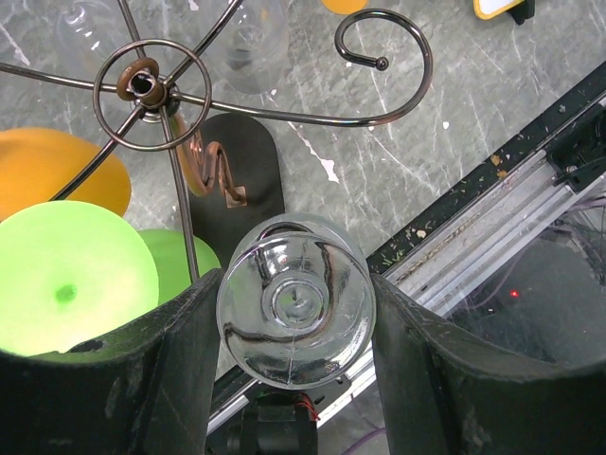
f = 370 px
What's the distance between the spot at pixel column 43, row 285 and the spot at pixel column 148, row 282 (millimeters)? 42mm
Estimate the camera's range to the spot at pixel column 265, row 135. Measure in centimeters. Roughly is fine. 48cm
